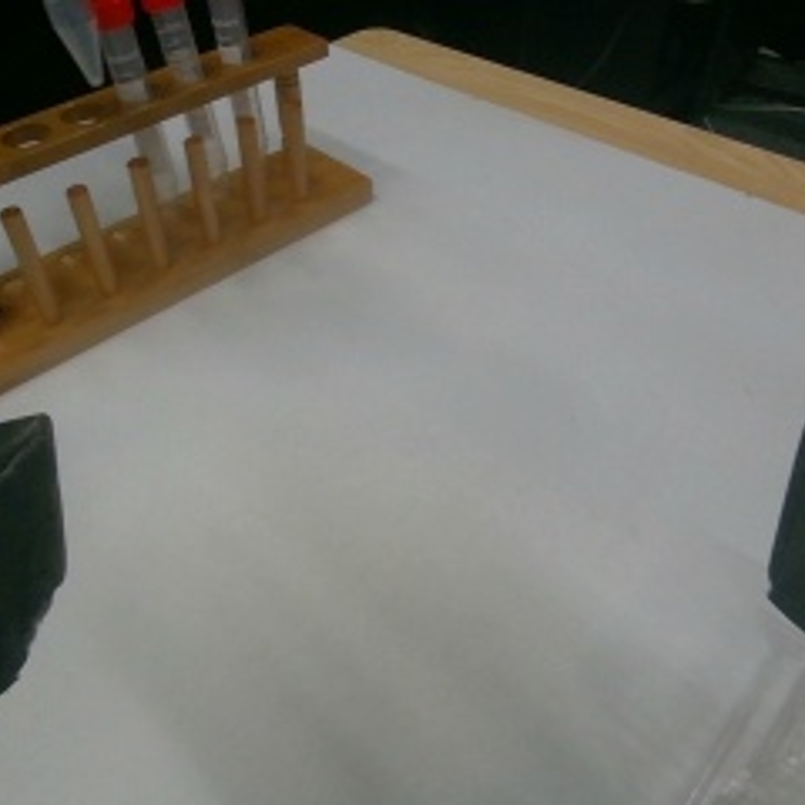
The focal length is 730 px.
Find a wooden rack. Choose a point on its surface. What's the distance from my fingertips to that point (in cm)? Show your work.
Where the fingertips would meet: at (399, 444), depth: about 11.2 cm
Wooden rack: at (15, 323), depth: about 34.6 cm
Forward = object depth - fingertip depth = 34.6 - 11.2 = 23.4 cm
Right of the fingertips: about -16.4 cm
Down from the fingertips: about -4.4 cm
Straight-line distance = sqrt(forward^2 + right^2 + down^2) = sqrt(23.4^2 + (-16.4)^2 + (-4.4)^2) = 28.9 cm
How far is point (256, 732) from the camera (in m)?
0.224
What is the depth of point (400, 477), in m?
0.290
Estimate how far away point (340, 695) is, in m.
0.231
